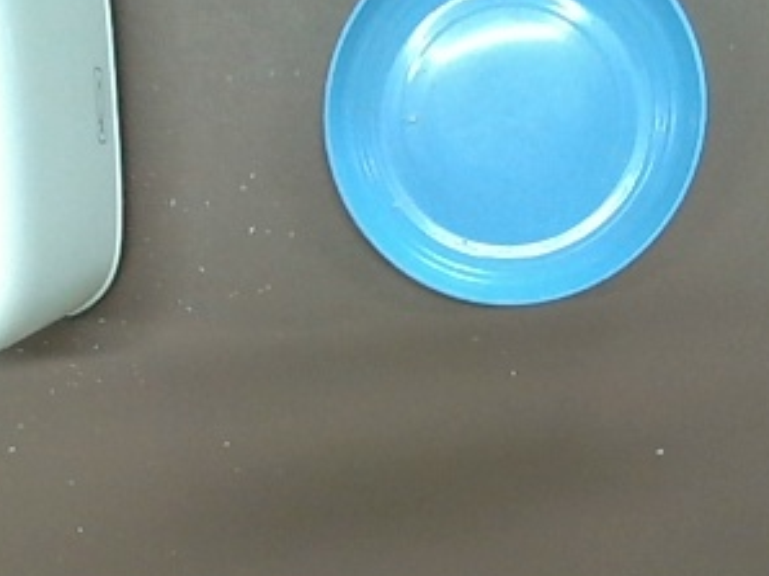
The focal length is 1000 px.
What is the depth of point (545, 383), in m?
0.58
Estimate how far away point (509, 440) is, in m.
0.59
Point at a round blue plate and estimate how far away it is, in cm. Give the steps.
Position in the image: (517, 96)
Edges: (326, 109), (705, 109)
Span in pixels = 705 − 326 = 379 px
True span ≈ 19.6 cm
Depth = focal length × true span / span in pixels = 1000 × 19.6 / 379 = 51.7 cm
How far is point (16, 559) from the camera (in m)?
0.62
